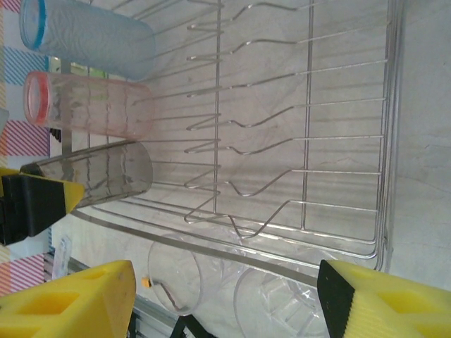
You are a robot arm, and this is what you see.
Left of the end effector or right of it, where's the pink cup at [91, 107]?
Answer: left
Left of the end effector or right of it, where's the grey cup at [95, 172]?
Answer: left
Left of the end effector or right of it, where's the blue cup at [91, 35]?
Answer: left
